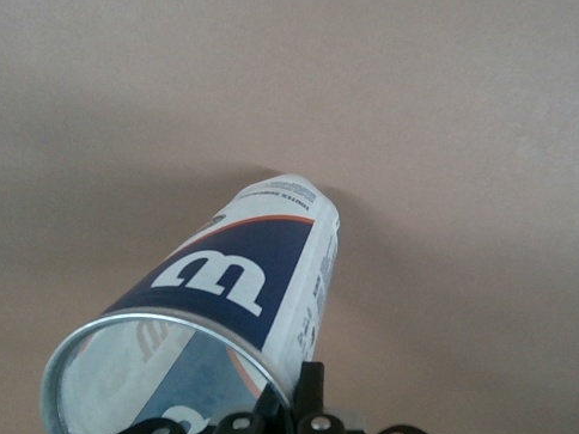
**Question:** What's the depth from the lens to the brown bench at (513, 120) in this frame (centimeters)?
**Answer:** about 33.0 cm

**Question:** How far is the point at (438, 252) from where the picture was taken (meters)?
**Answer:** about 0.355 m

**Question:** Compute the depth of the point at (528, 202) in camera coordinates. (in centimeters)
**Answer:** about 34.2 cm

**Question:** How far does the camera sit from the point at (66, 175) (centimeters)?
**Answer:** about 36.1 cm

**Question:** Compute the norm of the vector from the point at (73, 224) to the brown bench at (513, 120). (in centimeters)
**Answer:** about 34.2 cm

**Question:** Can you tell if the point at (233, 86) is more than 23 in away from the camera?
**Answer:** no

